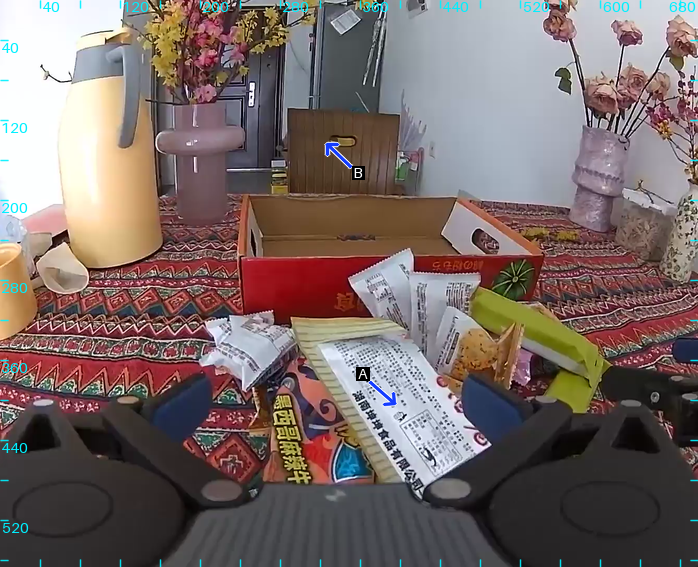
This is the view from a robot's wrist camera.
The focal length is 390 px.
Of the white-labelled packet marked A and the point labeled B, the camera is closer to the white-labelled packet marked A.
